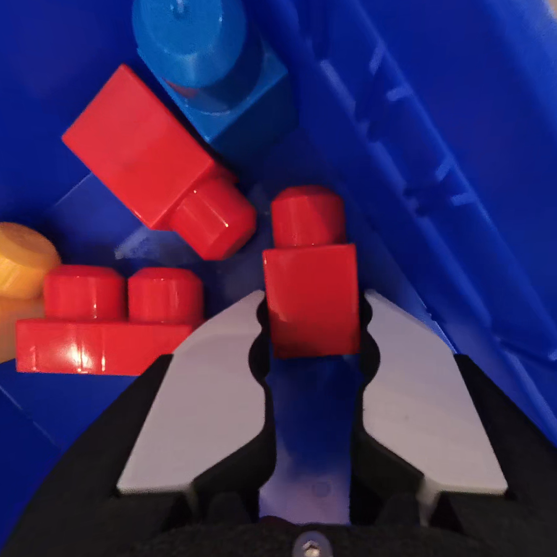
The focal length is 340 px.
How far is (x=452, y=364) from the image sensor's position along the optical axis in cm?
8.2

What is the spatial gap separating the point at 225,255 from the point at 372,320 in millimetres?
60

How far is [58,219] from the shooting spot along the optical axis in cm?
15.8

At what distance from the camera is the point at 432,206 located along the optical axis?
8.2 centimetres

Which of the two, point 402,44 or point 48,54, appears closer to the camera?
point 402,44

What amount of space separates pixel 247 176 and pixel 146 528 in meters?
0.123

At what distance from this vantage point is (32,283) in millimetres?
139

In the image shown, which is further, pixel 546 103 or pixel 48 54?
pixel 48 54

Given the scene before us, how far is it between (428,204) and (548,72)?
4.4 cm

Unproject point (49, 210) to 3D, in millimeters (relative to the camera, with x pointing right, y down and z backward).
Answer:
(-92, -26, -158)

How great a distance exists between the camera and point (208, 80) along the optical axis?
9.1 cm

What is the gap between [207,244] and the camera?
12.2 centimetres

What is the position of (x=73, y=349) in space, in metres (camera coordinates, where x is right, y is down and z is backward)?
(-0.071, 0.027, -0.128)

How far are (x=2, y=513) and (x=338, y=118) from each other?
0.192 metres

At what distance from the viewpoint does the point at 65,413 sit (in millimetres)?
170

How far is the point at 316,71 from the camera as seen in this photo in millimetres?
95

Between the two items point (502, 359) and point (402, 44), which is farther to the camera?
point (502, 359)

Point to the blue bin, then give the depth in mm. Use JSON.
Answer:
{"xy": [416, 177], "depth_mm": 81}

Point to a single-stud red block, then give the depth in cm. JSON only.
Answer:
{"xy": [309, 299], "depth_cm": 11.4}
